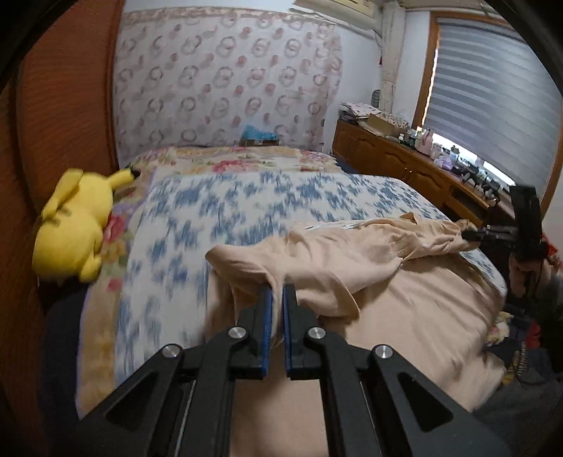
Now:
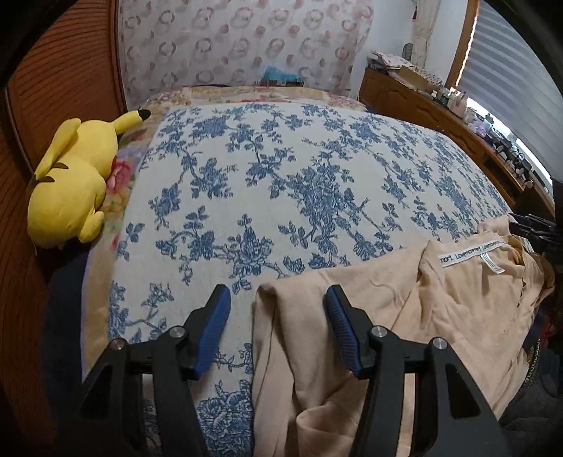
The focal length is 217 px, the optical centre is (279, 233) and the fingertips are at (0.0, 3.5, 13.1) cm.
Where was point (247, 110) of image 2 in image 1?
[216, 181]
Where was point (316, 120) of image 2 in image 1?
[269, 187]
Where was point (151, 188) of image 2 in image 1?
[145, 243]
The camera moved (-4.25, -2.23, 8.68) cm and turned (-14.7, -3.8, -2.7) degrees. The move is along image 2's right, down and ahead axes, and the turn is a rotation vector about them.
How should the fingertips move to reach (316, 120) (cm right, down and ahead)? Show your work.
In image 1: (269, 187)
Lens distortion: too large to triangulate
Estimated depth ≈ 28.7 cm
Right of the camera ≈ 5.6 cm
Down from the camera ≈ -16.8 cm
Offset = (right, down, depth) − fingertips = (5.6, -16.8, 28.7) − (0.0, 3.5, 13.1) = (5.6, -20.3, 15.6) cm
Between the fingers? no
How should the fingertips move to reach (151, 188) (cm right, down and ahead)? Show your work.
In image 1: (145, 243)
Lens distortion: too large to triangulate
Estimated depth ≈ 16.8 cm
Right of the camera ≈ -11.5 cm
Down from the camera ≈ -4.1 cm
Offset = (right, down, depth) − fingertips = (-11.5, -4.1, 16.8) − (0.0, 3.5, 13.1) = (-11.5, -7.6, 3.7) cm
Between the fingers? no
